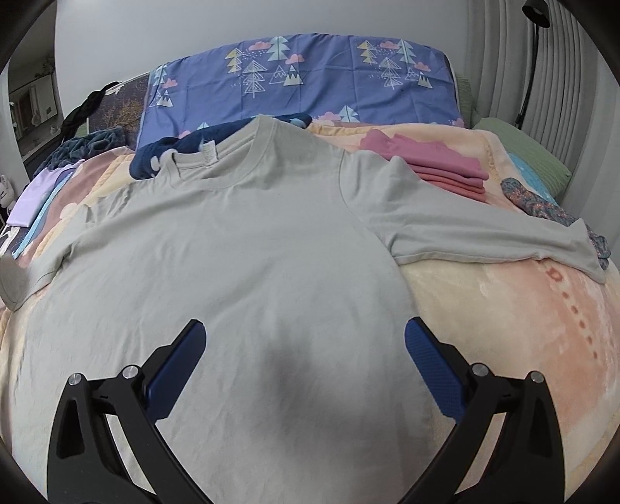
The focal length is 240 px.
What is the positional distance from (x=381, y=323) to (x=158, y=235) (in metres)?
0.245

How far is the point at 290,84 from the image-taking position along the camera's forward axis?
31.52 inches

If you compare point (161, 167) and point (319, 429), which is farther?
point (161, 167)

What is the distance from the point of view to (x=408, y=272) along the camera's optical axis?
196 millimetres

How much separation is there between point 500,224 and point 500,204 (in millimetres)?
82

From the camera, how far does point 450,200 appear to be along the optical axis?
0.824 ft

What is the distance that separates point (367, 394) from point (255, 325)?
8.8 centimetres

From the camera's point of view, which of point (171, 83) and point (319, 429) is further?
point (171, 83)

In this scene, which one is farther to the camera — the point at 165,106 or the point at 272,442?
the point at 165,106

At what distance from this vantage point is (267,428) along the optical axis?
0.109 m

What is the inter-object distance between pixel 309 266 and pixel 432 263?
115 mm

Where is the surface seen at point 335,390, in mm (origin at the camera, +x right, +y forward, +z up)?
(17, 125, -83)

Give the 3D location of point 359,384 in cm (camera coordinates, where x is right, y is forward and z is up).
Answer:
(3.2, 12.7, -8.0)

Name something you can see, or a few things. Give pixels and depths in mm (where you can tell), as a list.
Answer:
- navy garment [163,155]: 345 mm
- folded lilac cloth [29,204]
- blue tree-print pillow [310,74]: 787 mm
- peach blanket [504,310]: 153 mm
- patterned blue sock [539,202]
- grey T-shirt [240,248]: 214 mm

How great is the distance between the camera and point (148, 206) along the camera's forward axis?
27.1 centimetres

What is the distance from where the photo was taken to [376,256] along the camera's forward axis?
197 millimetres

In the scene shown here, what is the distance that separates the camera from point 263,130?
0.940 feet

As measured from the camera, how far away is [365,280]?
18.1 cm
